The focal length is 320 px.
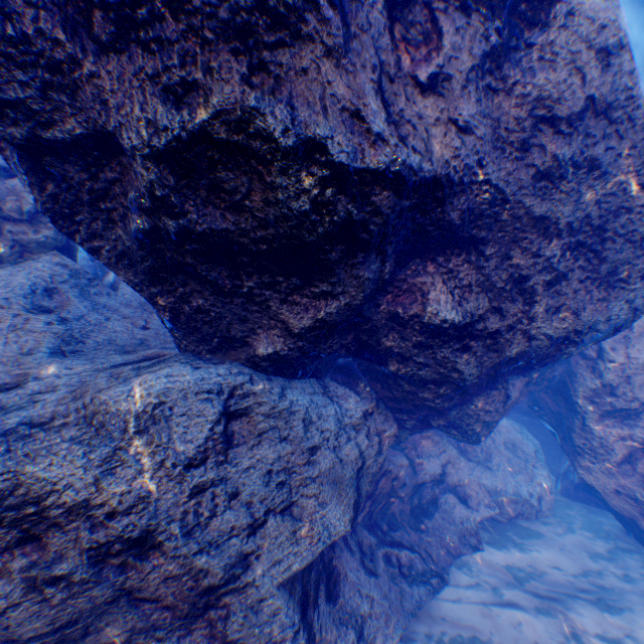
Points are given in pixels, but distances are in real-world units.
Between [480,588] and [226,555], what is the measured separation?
15.1 feet

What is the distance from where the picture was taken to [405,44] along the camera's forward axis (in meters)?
2.77

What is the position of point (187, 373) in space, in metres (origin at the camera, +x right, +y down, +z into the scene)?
(-1.33, 0.51, 3.19)

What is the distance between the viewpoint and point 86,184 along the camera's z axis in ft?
8.25

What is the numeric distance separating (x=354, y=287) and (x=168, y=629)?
3.72 m

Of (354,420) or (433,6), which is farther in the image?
(354,420)

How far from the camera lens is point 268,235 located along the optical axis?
2.68m

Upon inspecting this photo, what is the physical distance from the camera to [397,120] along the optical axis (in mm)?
2709

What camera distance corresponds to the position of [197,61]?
2.02 m

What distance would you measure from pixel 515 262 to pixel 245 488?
3.91 m

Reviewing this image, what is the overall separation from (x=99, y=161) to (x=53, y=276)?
275cm

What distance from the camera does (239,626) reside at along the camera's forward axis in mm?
3193

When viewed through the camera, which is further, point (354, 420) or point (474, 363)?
point (354, 420)

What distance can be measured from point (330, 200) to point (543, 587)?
6.89 m

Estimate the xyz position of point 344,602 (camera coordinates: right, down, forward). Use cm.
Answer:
(30, 373, 429)

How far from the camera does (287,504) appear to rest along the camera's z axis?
3.63 meters

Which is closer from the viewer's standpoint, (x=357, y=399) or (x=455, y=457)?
(x=357, y=399)

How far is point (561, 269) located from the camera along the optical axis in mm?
3781

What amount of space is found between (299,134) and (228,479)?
10.3 ft

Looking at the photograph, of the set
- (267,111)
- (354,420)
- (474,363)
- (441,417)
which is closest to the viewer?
(267,111)

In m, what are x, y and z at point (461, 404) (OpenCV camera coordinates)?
(2.38, 1.40, 5.50)

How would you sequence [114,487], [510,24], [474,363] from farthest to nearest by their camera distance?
1. [474,363]
2. [510,24]
3. [114,487]

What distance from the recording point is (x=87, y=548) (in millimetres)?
2670
